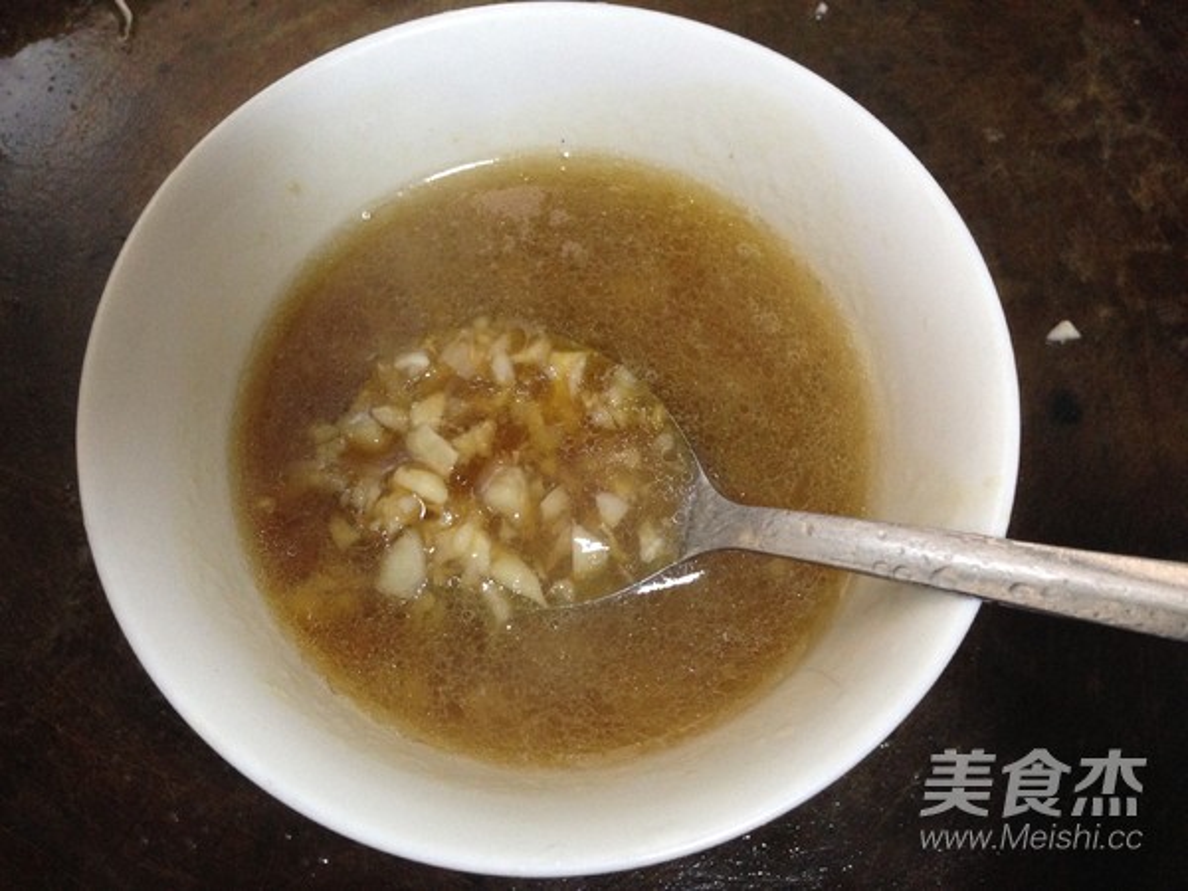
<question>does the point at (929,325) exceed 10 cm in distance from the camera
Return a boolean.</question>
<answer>true</answer>
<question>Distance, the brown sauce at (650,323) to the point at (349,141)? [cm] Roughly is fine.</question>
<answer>5 cm</answer>
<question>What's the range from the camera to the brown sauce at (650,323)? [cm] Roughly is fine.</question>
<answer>27 cm</answer>
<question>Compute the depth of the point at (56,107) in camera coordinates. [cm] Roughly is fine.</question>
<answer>30 cm</answer>
